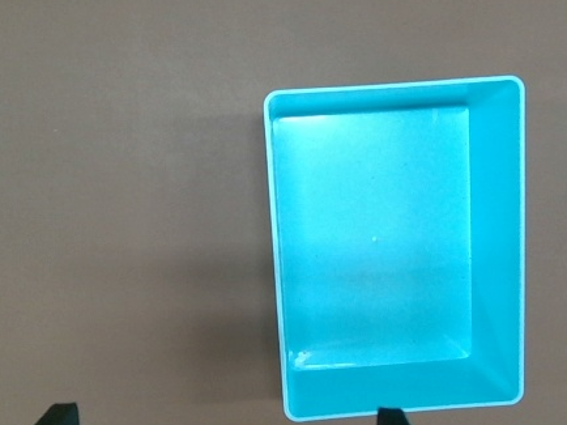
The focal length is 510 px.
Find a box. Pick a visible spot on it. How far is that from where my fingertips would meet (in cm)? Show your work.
Where the fingertips would meet: pixel (232, 420), depth: about 16.4 cm
Box: pixel (399, 249), depth: about 58.1 cm
Ahead = object depth - fingertip depth = 58.1 - 16.4 = 41.7 cm
Right of the fingertips: about 16.4 cm
Down from the fingertips: about -4.5 cm
Straight-line distance = sqrt(ahead^2 + right^2 + down^2) = sqrt(41.7^2 + 16.4^2 + (-4.5)^2) = 45.0 cm
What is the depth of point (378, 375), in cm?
57.1
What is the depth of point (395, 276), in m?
0.585
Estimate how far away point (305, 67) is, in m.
0.555
